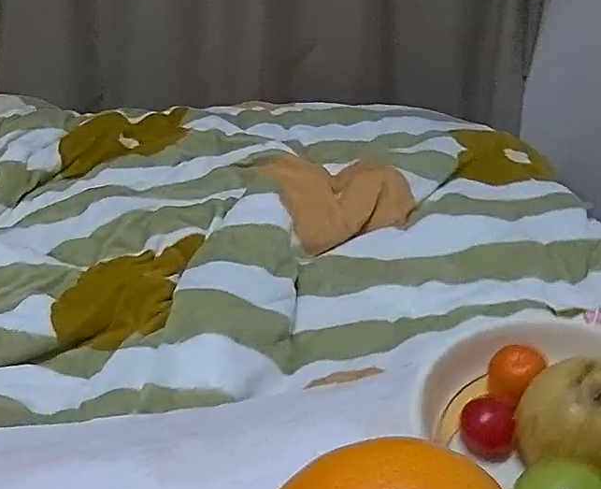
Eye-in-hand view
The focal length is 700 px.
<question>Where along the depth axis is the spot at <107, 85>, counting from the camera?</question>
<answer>about 140.1cm</answer>
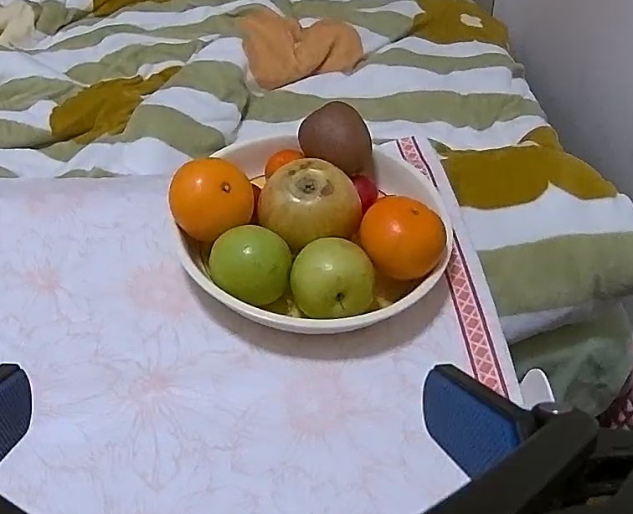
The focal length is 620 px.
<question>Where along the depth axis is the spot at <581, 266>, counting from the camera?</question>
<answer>about 63.2cm</answer>
